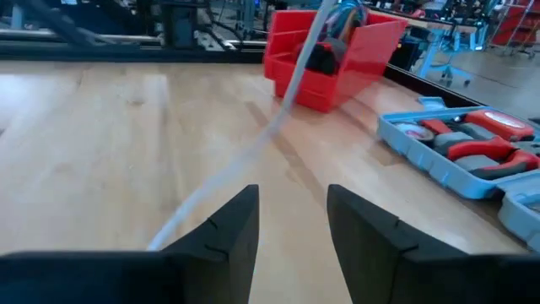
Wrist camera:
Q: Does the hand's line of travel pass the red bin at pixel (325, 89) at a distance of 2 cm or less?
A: no
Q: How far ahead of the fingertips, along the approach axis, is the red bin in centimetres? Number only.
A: 21.5
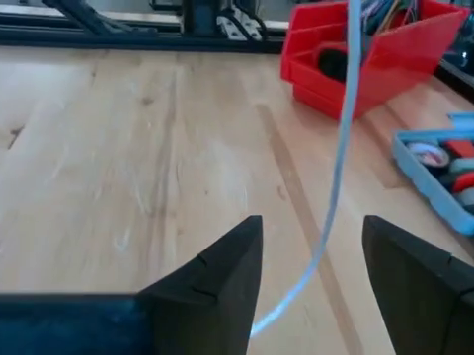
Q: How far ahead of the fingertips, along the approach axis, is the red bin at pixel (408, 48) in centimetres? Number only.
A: 29.2
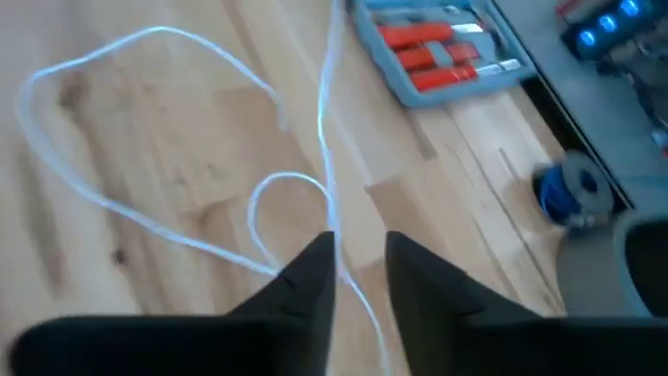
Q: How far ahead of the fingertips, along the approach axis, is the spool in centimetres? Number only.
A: 19.7
